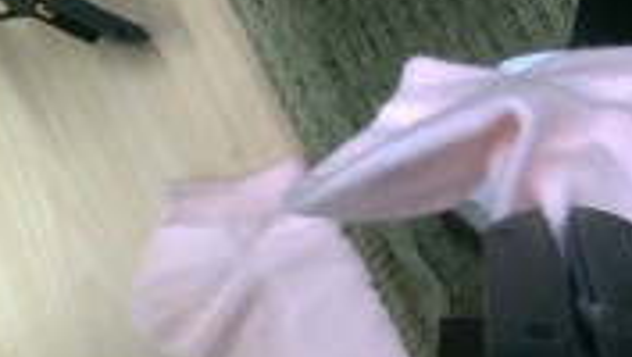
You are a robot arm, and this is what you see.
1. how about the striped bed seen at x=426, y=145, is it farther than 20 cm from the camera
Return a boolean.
I don't see the striped bed anywhere in the frame.
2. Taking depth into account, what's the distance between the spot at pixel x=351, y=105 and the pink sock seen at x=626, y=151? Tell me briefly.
Roughly 19.9 cm in a straight line.
